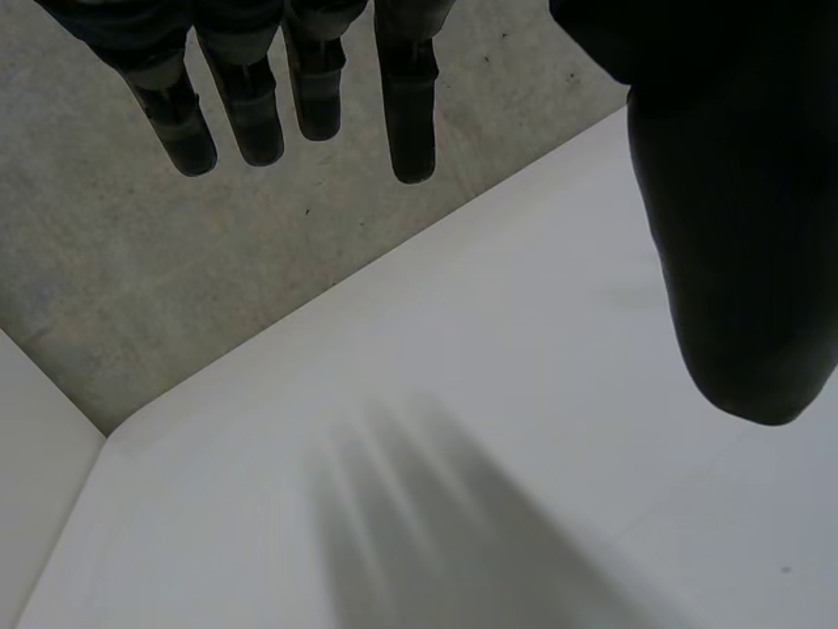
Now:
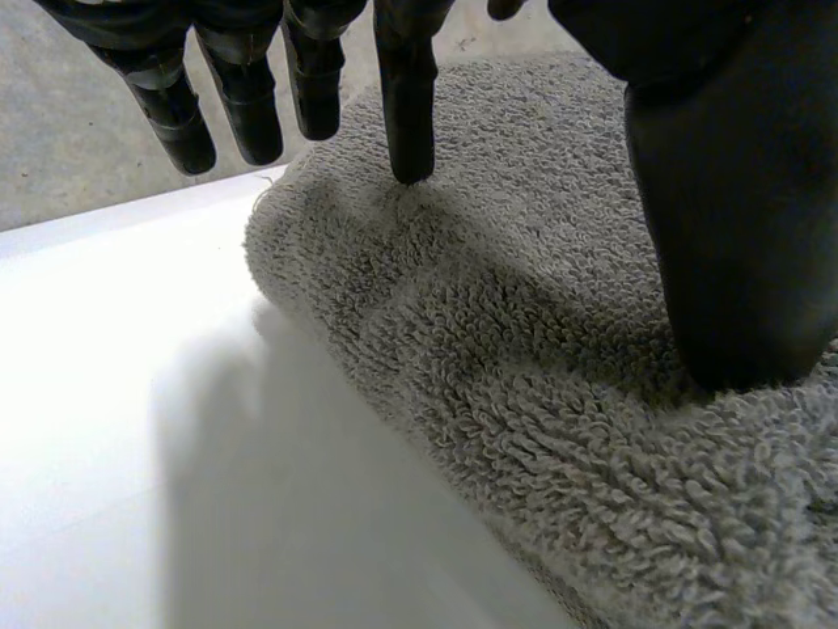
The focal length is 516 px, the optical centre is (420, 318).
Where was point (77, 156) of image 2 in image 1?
[393, 198]
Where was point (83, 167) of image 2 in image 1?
[397, 205]
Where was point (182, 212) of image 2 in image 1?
[508, 214]
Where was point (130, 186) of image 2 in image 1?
[430, 212]
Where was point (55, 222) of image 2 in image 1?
[391, 254]
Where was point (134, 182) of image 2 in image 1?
[432, 208]
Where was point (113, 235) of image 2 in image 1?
[471, 244]
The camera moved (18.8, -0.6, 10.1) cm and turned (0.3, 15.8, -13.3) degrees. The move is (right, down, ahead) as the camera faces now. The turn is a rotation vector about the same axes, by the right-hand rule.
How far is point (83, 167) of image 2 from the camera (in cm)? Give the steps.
Same point in image 1: (397, 205)
Lens distortion: small
With the camera's turn undone = (397, 205) rotated by (-0.3, -15.8, 13.3) degrees = (279, 183)
Shift in x = 279 - 83 = 196 px
Pixels from centre = 279 - 420 = -141 px
Depth = (focal length · move right - pixels from centre · move ahead) / shift = (516 · 18.8 - (-141) · 10.1) / 196 = (9700.8 - (-1424.1)) / 196 = 11124.9 / 196 = 56.8 cm
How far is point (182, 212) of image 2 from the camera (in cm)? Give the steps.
Same point in image 1: (508, 214)
Lens distortion: small
With the camera's turn undone = (508, 214) rotated by (-0.3, -15.8, 13.3) degrees = (387, 225)
Shift in x = 387 - 182 = 205 px
Pixels from centre = 387 - 420 = -33 px
Depth = (focal length · move right - pixels from centre · move ahead) / shift = (516 · 18.8 - (-33) · 10.1) / 205 = (9700.8 - (-333.3)) / 205 = 10034.1 / 205 = 48.9 cm
